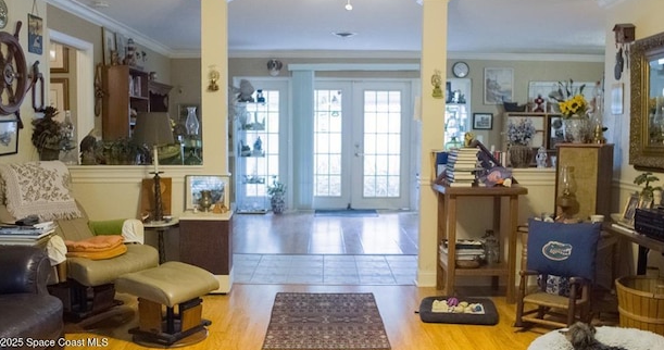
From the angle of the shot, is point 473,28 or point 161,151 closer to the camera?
point 161,151

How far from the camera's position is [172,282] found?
332cm

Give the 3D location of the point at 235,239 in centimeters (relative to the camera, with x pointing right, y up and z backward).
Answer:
(-104, -69, -642)

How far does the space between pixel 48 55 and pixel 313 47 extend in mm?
3834

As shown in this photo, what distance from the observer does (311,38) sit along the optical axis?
7.12 metres

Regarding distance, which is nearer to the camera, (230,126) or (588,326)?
(588,326)

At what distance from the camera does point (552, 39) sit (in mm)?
7074

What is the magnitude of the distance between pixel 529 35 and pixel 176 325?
5152mm

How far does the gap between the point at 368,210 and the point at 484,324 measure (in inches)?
193

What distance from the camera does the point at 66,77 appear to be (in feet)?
18.4

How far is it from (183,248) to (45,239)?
1006mm

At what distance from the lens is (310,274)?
493cm

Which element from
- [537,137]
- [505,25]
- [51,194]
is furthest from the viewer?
[537,137]

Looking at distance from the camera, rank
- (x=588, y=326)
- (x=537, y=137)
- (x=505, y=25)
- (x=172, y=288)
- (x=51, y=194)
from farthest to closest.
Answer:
(x=537, y=137)
(x=505, y=25)
(x=51, y=194)
(x=172, y=288)
(x=588, y=326)

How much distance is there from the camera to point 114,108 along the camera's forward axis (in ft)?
19.3

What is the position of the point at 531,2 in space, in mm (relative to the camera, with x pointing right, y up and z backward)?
(1651, 1422, -4925)

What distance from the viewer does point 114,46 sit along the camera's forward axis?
6.11 m

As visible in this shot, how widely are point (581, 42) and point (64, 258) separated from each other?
6332 mm

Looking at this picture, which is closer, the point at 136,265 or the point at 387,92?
the point at 136,265

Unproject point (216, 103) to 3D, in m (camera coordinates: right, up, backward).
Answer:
(-0.85, 0.52, -4.41)

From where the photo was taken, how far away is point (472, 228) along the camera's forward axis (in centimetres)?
462

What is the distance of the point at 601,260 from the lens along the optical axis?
4323mm

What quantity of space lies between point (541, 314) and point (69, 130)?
12.4 feet
